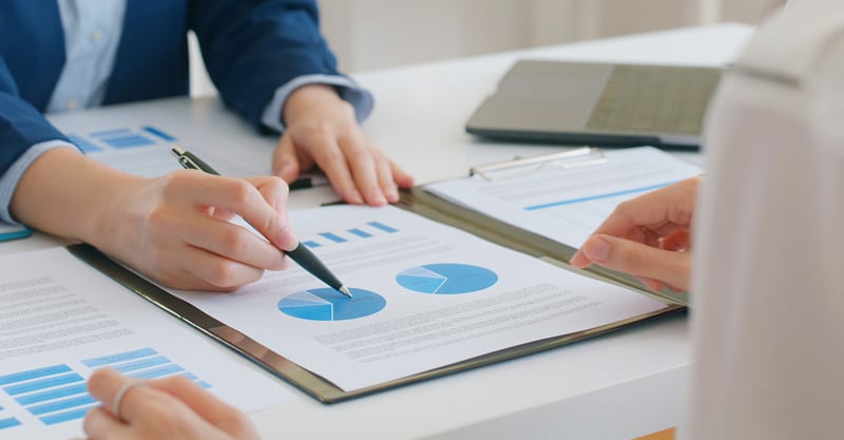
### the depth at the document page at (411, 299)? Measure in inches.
about 41.0 inches

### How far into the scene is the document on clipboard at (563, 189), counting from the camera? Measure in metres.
about 1.256 metres

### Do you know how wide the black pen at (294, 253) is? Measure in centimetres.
about 1.1 centimetres

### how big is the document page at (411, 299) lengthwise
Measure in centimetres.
about 27.8 centimetres

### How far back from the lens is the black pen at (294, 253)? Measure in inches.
about 41.9 inches

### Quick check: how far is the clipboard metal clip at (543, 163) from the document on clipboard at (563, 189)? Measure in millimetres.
about 66 millimetres

